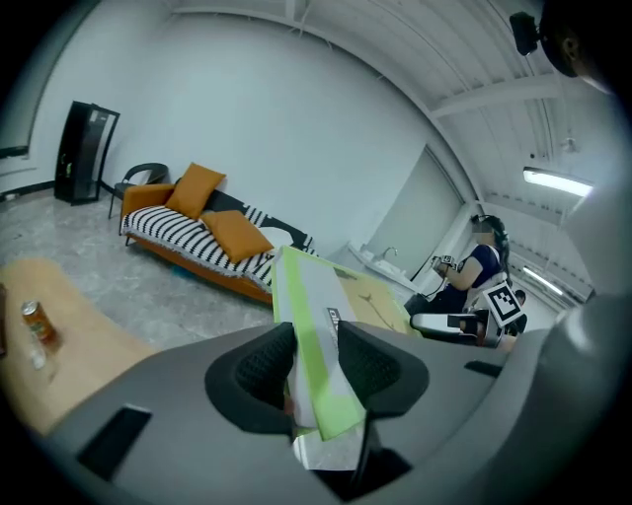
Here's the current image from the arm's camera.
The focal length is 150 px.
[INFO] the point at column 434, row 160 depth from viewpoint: 65.6 in
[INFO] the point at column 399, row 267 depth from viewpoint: 90.9 in
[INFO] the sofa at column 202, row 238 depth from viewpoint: 39.5 in
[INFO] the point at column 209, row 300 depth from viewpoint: 40.2 in
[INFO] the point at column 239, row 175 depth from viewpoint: 53.0 in
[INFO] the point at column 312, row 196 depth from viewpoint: 61.1 in
